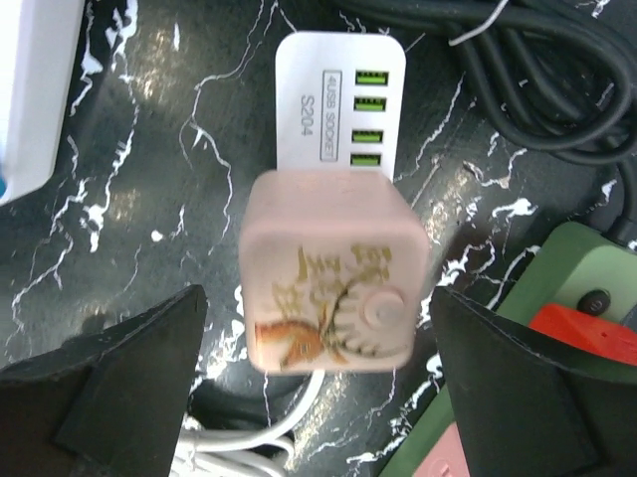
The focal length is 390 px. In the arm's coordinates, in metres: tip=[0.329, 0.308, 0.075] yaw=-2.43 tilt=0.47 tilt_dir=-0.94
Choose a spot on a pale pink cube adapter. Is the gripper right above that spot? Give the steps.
Pale pink cube adapter: pixel (334, 243)
Where the gripper would land: (317, 293)
Gap right in the image ≈ 0.005 m
Gap up in the image ≈ 0.033 m
Image right, in the arm's axes = (cos(yaw), sin(yaw)) = (cos(-2.43), sin(-2.43)) = (-0.757, -0.653)
Image up, in the arm's axes = (-sin(yaw), cos(yaw)) = (0.653, -0.757)
Move = gap right × image right + gap up × image up = 0.005 × (-0.757, -0.653) + 0.033 × (0.653, -0.757) = (0.018, -0.028) m
Goal = tip + move = (0.329, 0.308) + (0.018, -0.028) = (0.347, 0.280) m
Length of the move = √(0.018² + (-0.028)²) = 0.033 m
Lined up (within 0.02 m)? 0.033 ≥ 0.02, so no
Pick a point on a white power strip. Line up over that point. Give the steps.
White power strip: pixel (339, 79)
Where the gripper would land: (317, 293)
Gap right in the image ≈ 0.010 m
Gap up in the image ≈ 0.076 m
Image right, in the arm's axes = (cos(yaw), sin(yaw)) = (cos(-2.43), sin(-2.43)) = (-0.757, -0.653)
Image up, in the arm's axes = (-sin(yaw), cos(yaw)) = (0.653, -0.757)
Move = gap right × image right + gap up × image up = 0.010 × (-0.757, -0.653) + 0.076 × (0.653, -0.757) = (0.042, -0.064) m
Goal = tip + move = (0.329, 0.308) + (0.042, -0.064) = (0.371, 0.244) m
Length of the move = √(0.042² + (-0.064)²) = 0.077 m
Lined up already (within 0.02 m)? 0.077 ≥ 0.02, so no
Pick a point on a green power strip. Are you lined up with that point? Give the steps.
Green power strip: pixel (578, 262)
Where the gripper would land: (317, 293)
Gap right in the image ≈ 0.129 m
Gap up in the image ≈ -0.008 m (as if seen from straight overhead; perspective puts the point's pixel above the landing spot)
Image right, in the arm's axes = (cos(yaw), sin(yaw)) = (cos(-2.43), sin(-2.43)) = (-0.757, -0.653)
Image up, in the arm's axes = (-sin(yaw), cos(yaw)) = (0.653, -0.757)
Move = gap right × image right + gap up × image up = 0.129 × (-0.757, -0.653) + (-0.008) × (0.653, -0.757) = (-0.103, -0.078) m
Goal = tip + move = (0.329, 0.308) + (-0.103, -0.078) = (0.226, 0.230) m
Length of the move = √((-0.103)² + (-0.078)²) = 0.129 m
Lined up (within 0.02 m)? 0.129 ≥ 0.02, so no
